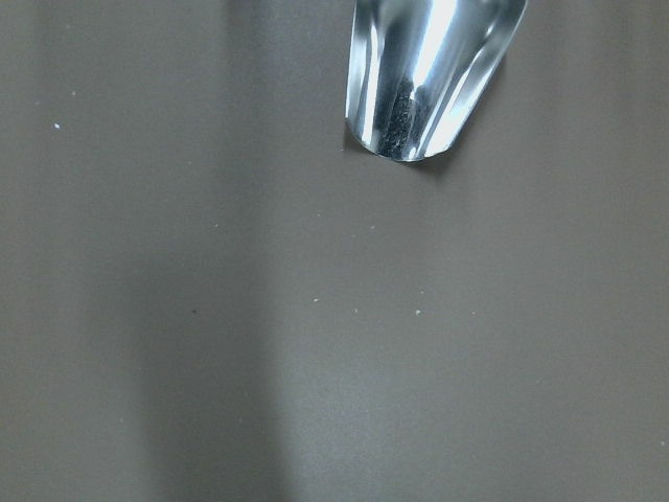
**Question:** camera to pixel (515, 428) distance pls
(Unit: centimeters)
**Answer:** about 32.5 centimetres

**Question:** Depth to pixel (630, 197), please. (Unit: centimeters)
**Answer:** about 32.1 centimetres

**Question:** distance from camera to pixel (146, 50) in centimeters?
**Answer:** about 31.0 centimetres

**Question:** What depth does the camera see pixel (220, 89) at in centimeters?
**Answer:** about 31.2 centimetres

